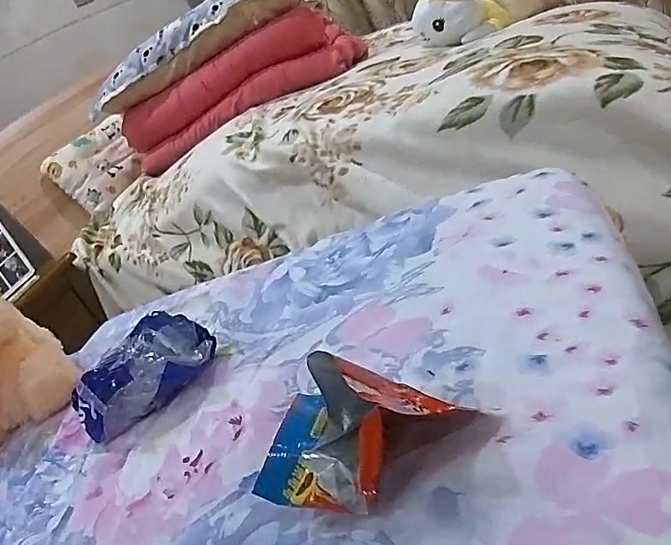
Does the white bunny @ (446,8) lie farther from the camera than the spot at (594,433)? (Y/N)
Y.
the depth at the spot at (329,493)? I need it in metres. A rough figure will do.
About 0.17 metres from the camera.
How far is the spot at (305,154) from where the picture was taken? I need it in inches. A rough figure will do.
Close to 32 inches.
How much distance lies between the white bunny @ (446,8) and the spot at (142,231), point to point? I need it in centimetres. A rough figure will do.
That's roughly 80 centimetres.
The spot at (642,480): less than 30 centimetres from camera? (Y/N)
Y.
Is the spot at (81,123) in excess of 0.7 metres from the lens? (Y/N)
Y.
